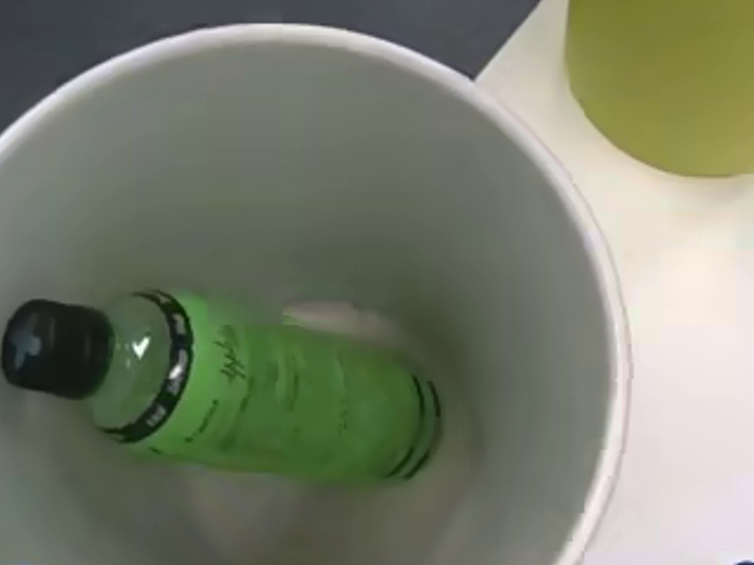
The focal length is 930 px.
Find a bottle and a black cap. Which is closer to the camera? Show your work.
Bottle: pixel (220, 384), depth ≈ 32.4 cm
Black cap: pixel (41, 342), depth ≈ 28.5 cm
Comparison: 28.5 < 32.4
Closer to the camera: black cap
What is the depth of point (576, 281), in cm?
27.5
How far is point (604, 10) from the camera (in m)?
0.41
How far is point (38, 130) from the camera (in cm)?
27.6
